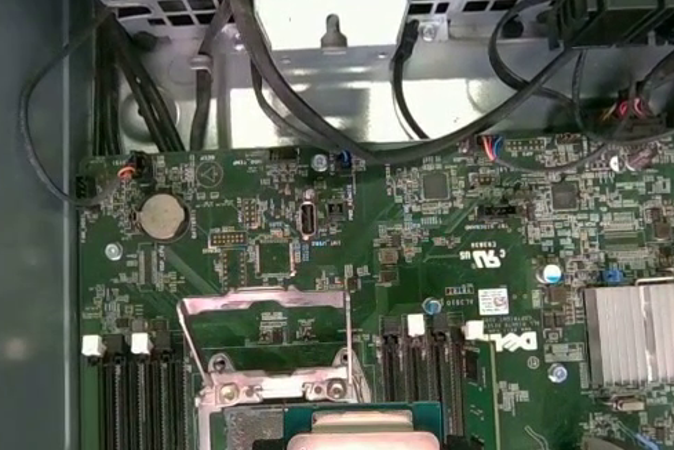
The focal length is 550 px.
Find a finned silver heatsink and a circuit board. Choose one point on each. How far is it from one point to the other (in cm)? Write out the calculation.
Finned silver heatsink: pixel (645, 334), depth ≈ 23.1 cm
Circuit board: pixel (452, 239), depth ≈ 24.6 cm
Offset in the image plane ≈ 8.9 cm
Depth offset = 24.6 - 23.1 = 1.5 cm
Total distance = √(offset in the image plane² + depth offset²) = √(8.9² + 1.5²) = 9.0 cm
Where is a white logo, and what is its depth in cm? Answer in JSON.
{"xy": [525, 341], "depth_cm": 24.1}
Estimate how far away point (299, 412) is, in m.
0.15
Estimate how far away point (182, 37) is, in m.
0.27
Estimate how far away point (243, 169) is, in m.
0.25
